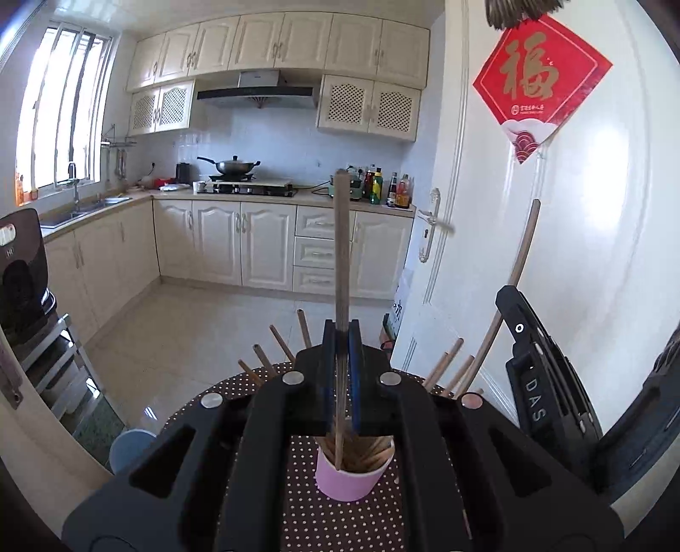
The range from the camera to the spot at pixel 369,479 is 20cm.
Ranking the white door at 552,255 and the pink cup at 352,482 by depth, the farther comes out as the white door.
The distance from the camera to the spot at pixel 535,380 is 8cm.
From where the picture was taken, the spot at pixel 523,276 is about 44cm away.
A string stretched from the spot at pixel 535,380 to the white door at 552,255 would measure 41cm.
